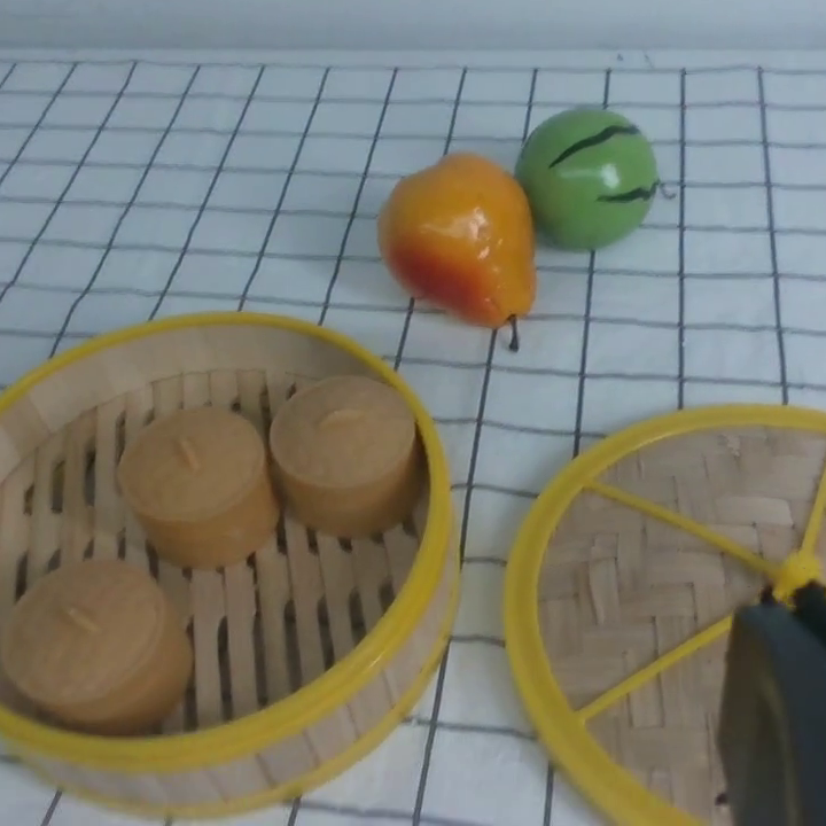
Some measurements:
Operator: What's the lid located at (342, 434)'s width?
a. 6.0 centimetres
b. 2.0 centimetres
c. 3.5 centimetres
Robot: a
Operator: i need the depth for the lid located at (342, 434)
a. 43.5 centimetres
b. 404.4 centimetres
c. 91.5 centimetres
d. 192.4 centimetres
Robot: a
